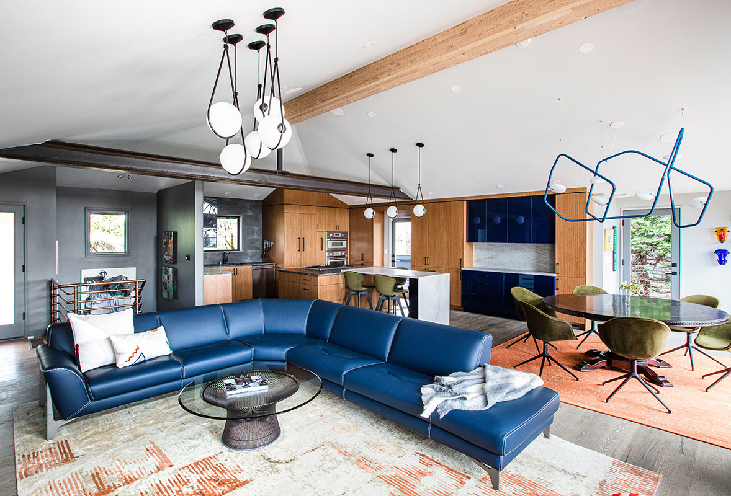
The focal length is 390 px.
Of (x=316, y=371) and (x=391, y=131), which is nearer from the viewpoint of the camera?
(x=316, y=371)

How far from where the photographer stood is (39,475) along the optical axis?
2.36 metres

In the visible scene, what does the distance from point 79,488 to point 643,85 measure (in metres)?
5.35

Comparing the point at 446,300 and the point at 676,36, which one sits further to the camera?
the point at 446,300

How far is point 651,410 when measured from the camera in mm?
3307

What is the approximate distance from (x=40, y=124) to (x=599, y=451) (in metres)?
4.86

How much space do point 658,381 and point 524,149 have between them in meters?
3.16

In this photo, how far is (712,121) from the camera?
405 centimetres

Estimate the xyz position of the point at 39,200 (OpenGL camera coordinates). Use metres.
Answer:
(-4.74, 0.69, -5.73)

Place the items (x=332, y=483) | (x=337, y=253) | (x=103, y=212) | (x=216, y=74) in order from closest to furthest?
(x=332, y=483) < (x=216, y=74) < (x=103, y=212) < (x=337, y=253)

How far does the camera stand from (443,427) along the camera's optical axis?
2498 millimetres

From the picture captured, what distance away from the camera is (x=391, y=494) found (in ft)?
7.25

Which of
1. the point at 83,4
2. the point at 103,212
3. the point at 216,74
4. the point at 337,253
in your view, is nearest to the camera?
the point at 83,4

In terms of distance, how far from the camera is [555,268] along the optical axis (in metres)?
6.62

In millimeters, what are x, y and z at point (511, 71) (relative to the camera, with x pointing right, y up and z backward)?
(1472, 1786, -3992)

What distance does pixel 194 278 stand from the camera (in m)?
6.52

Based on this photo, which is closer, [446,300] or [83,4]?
[83,4]

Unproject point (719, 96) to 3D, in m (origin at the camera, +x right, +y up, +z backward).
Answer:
(3.29, 1.41, -3.66)

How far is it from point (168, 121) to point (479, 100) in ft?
11.4

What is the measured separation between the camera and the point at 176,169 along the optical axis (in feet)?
17.7

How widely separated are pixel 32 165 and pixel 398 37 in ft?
17.9

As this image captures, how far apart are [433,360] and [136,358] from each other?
8.11ft

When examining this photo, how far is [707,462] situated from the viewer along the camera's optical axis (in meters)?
2.56
